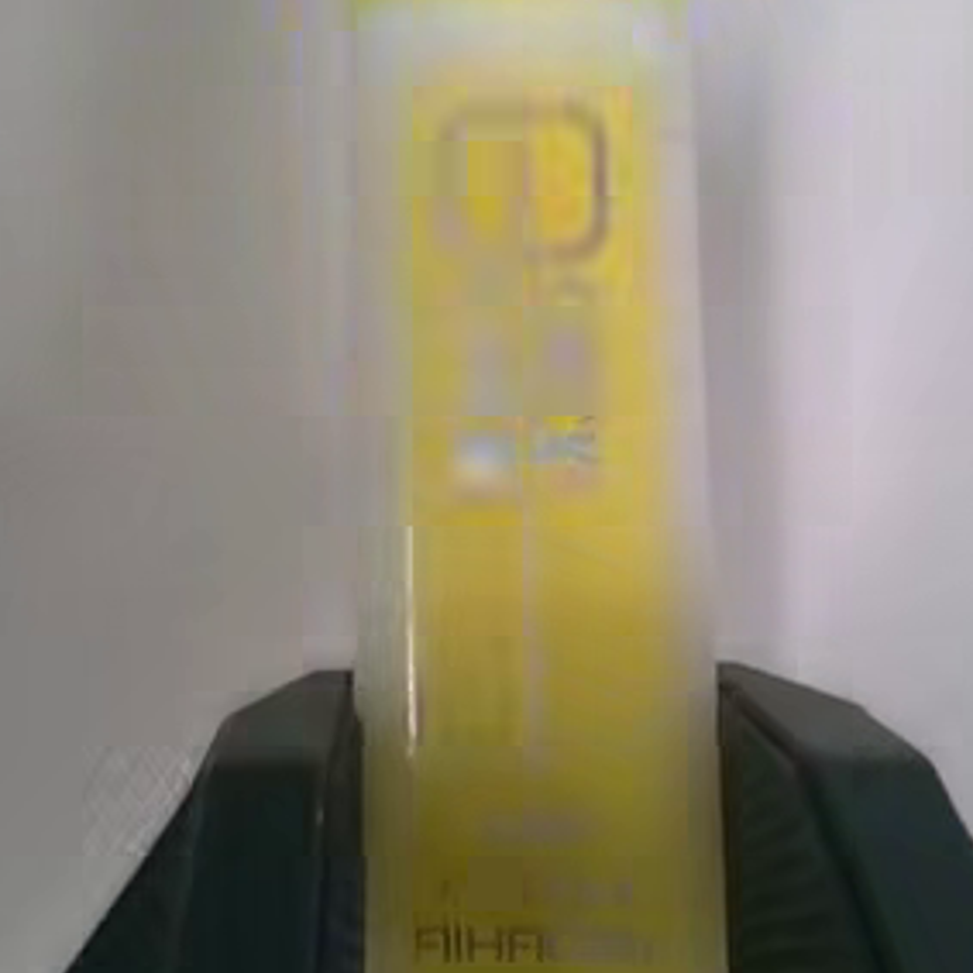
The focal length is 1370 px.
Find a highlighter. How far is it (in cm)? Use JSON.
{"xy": [534, 493], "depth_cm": 8.4}
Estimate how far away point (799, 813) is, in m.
0.071
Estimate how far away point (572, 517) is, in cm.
8.4
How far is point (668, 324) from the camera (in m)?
0.085
